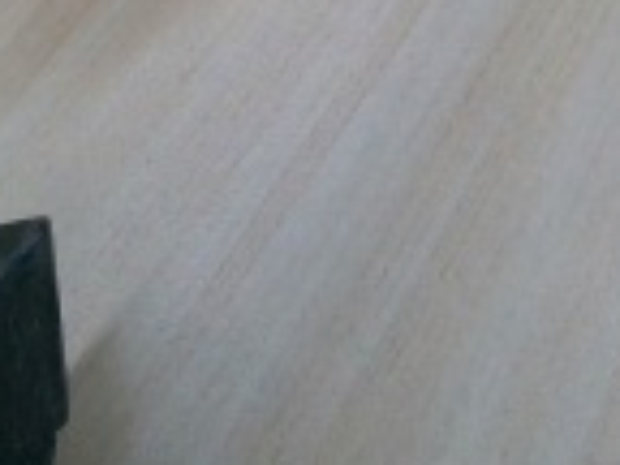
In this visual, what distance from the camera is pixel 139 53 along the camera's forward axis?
0.13m

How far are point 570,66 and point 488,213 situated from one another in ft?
0.08

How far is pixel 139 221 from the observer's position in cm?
11.5

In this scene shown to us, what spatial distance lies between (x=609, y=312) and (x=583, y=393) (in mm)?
11

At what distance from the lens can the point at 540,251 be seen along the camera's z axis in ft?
0.37

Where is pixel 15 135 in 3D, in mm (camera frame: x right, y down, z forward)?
(-38, -13, 121)

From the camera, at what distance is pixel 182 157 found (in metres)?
0.12

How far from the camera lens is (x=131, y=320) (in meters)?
0.11

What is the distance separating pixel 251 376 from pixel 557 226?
0.04 m

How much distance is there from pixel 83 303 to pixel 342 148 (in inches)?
1.46

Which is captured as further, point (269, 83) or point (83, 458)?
point (269, 83)

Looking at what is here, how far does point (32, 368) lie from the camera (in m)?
0.08

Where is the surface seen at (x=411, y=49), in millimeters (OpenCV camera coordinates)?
(14, -25, 126)

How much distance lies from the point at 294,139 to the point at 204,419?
0.04 meters

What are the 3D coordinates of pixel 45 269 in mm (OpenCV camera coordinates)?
(-24, 3, 86)

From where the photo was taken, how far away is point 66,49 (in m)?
0.13

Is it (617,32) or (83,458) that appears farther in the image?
(617,32)

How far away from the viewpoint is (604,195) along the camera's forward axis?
11.5cm

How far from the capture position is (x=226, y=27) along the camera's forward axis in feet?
0.42
